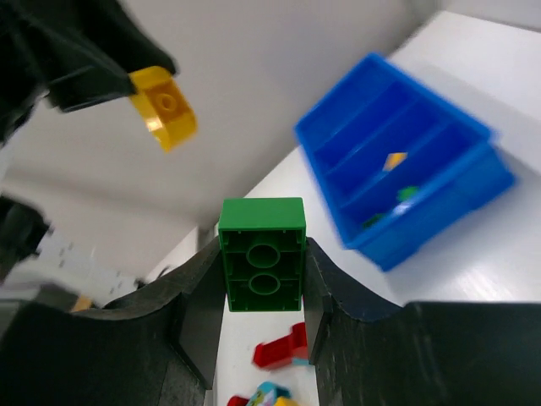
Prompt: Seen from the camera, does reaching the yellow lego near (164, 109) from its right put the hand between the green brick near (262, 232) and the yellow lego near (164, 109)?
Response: Yes.

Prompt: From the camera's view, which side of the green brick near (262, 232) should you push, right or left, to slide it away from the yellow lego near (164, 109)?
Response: Left.

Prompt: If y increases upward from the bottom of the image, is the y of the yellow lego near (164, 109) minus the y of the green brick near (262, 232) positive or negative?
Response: Positive.

